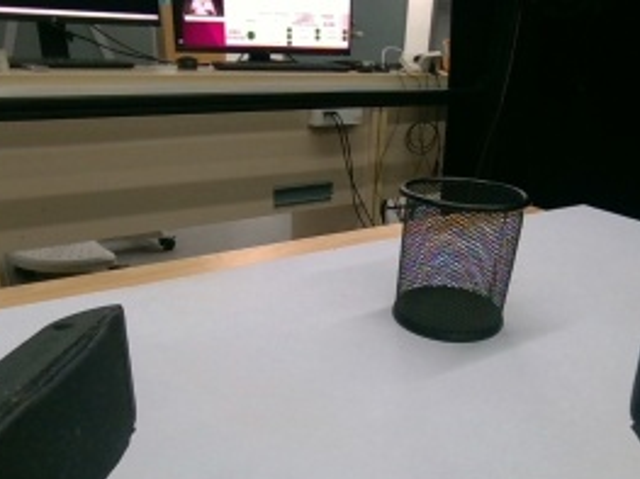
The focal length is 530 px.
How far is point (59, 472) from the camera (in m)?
0.068
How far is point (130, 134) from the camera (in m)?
1.368
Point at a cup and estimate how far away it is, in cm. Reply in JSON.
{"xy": [466, 212], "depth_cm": 33.1}
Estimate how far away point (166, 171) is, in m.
1.458
